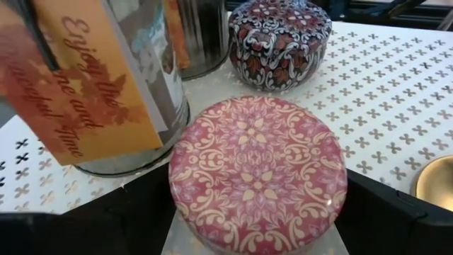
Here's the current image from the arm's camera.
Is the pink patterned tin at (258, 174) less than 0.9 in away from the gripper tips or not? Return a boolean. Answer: False
